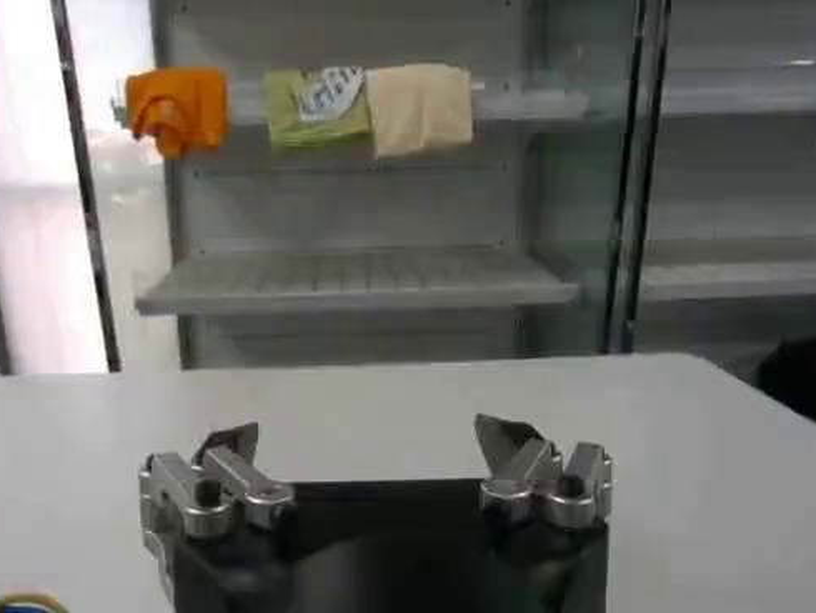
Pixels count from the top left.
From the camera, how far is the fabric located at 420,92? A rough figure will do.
Roughly 1.01 meters from the viewpoint.
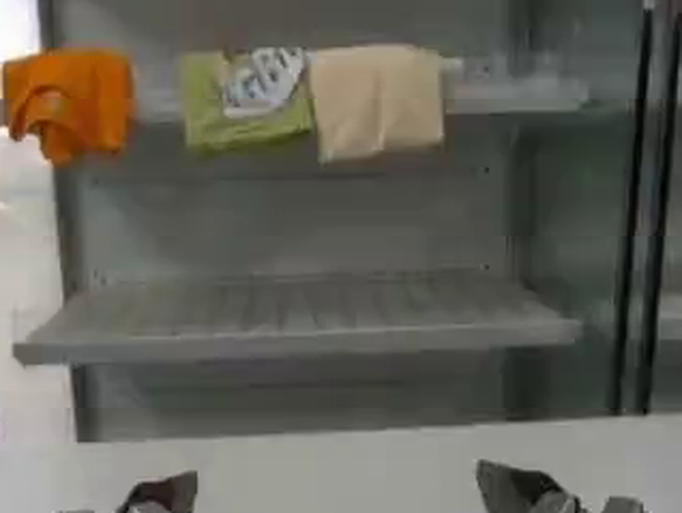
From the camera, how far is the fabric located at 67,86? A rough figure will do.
Roughly 1.00 meters from the viewpoint.
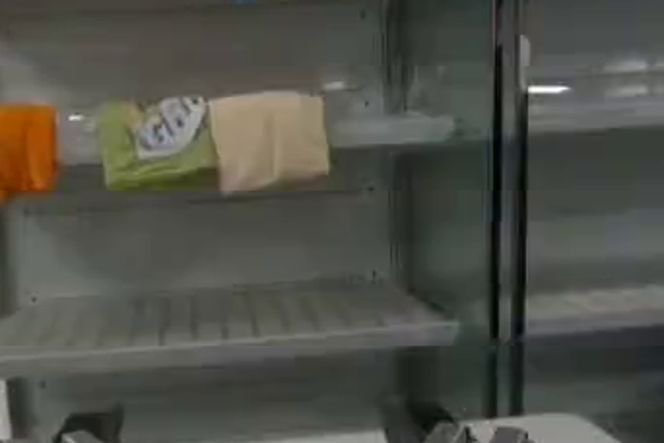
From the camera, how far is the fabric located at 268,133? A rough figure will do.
Roughly 1.08 meters from the viewpoint.
